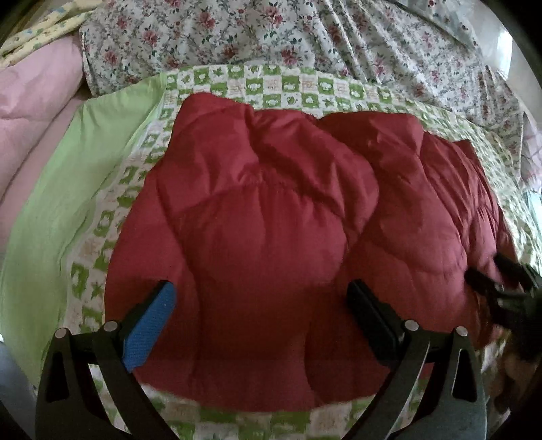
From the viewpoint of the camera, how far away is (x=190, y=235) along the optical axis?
0.129 m

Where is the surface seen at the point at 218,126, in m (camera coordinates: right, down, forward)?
(-0.039, -0.087, 0.175)

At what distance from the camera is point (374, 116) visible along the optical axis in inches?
7.16

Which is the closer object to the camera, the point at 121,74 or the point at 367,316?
the point at 367,316

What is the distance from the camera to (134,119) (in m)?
0.385

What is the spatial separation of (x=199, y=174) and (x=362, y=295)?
134mm

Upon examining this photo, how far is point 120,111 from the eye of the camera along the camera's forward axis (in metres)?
0.387

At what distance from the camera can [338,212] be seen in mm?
136

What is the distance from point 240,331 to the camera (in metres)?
0.102

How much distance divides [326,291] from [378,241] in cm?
5.1

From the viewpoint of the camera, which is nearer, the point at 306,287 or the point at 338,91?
the point at 306,287

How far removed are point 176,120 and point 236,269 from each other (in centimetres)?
17.0

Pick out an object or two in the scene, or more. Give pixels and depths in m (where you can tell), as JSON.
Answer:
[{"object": "pink quilt", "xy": [34, 102]}, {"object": "rumpled floral sheet", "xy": [305, 34]}, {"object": "green-and-white checked sheet", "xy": [288, 85], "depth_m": 0.386}, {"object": "dark red quilted puffer jacket", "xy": [271, 237], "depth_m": 0.125}]

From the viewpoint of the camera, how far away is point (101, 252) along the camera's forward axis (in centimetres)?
21.4

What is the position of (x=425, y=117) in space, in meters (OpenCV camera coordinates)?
(0.422, -0.267, 0.358)

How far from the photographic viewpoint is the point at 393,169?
150 millimetres

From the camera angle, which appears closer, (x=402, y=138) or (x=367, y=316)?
(x=367, y=316)

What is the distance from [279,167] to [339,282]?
3.70 inches
